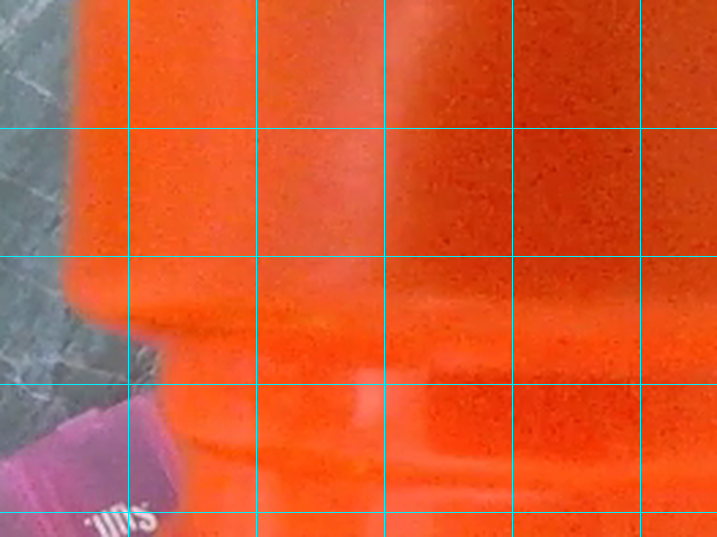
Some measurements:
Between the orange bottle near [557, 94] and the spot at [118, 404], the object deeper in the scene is the spot at [118, 404].
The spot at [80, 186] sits 2.5 inches from the camera.
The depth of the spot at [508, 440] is 2.0 inches.
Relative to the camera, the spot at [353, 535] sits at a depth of 2.1 inches.
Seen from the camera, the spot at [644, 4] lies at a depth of 1.8 inches.
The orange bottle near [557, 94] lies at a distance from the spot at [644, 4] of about 0.2 inches.
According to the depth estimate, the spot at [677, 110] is 1.8 inches from the camera.
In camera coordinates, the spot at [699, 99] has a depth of 1.8 inches.
